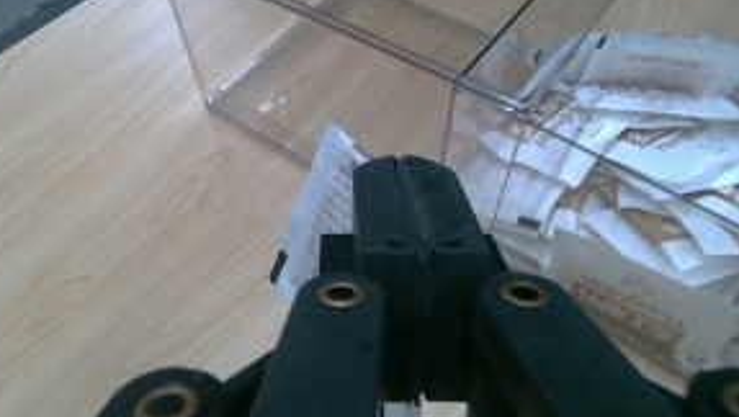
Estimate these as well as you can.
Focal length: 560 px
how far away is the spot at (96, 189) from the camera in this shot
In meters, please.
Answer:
0.294
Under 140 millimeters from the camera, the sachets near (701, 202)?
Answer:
no
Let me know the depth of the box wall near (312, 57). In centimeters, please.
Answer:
22.8
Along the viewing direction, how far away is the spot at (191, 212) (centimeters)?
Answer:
28.7
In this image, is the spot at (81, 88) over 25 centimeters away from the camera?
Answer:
yes
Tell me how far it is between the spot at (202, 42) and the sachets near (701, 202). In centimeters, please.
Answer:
23.6
